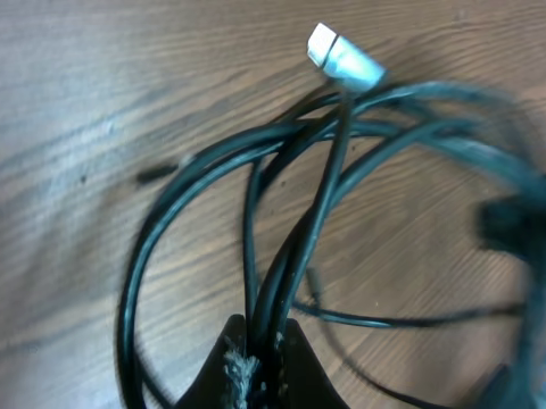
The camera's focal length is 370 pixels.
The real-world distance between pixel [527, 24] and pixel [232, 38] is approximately 533 mm.
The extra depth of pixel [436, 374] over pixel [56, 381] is 223 mm.
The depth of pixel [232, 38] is 299 mm.
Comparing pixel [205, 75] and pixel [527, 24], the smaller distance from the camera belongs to pixel [205, 75].
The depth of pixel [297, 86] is 334 mm.
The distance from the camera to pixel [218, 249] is 294 mm.
